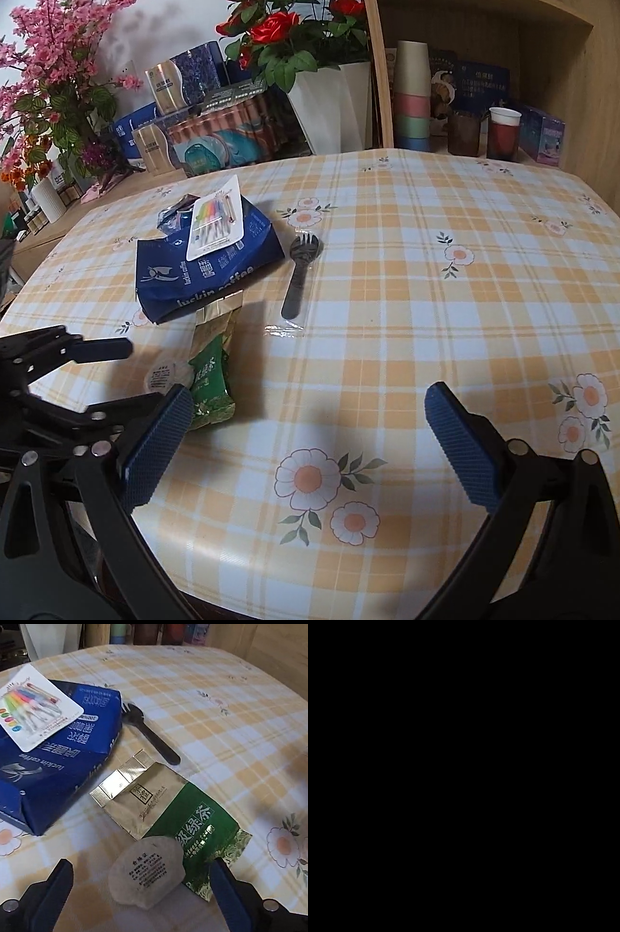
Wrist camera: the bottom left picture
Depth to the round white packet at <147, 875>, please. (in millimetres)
Its depth is about 125 millimetres.
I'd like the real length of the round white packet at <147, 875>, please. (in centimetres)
Somewhere around 5.4 centimetres.
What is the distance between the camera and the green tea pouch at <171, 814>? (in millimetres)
Depth: 148 millimetres.
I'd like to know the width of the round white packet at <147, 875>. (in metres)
I'd estimate 0.038 metres.
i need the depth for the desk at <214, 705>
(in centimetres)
Around 29.0 centimetres.
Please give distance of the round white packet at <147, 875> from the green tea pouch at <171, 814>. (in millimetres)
Straight line: 44 millimetres.
